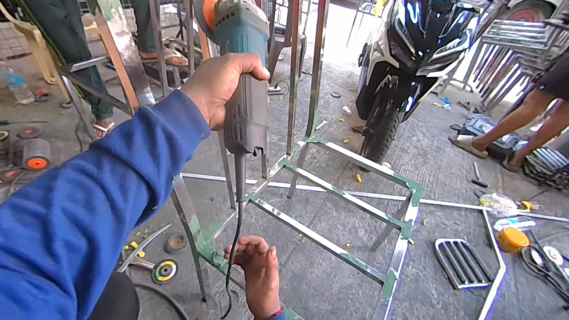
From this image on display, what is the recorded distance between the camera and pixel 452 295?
111.5cm

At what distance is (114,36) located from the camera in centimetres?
29.0

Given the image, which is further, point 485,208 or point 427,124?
point 427,124

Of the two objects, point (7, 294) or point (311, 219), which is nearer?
point (7, 294)

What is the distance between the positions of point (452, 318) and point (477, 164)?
133.0 centimetres

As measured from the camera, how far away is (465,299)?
43.63 inches

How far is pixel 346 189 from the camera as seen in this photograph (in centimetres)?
147.0

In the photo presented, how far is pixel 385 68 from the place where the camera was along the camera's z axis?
1.359 metres

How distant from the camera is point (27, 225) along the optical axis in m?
0.200

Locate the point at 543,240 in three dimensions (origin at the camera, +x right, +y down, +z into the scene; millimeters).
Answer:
(1557, 485, 1468)

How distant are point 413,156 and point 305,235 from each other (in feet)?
4.715

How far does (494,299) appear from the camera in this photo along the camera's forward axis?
3.659ft

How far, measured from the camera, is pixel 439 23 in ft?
3.722

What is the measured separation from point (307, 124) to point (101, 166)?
782 mm

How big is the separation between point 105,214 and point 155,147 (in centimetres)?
7.7

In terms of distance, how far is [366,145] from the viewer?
1.629 meters

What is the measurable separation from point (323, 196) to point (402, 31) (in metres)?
0.922

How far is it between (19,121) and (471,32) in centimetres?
246.3

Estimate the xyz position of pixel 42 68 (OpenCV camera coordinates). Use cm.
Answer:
(-166.4, -62.6, 167.9)

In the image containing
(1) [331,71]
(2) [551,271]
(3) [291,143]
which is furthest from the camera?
(1) [331,71]

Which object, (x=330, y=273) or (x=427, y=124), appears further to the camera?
(x=427, y=124)

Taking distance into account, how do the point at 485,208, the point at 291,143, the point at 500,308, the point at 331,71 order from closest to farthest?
1. the point at 291,143
2. the point at 500,308
3. the point at 485,208
4. the point at 331,71

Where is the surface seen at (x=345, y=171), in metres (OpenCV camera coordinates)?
(0.388, 0.070, 1.557)
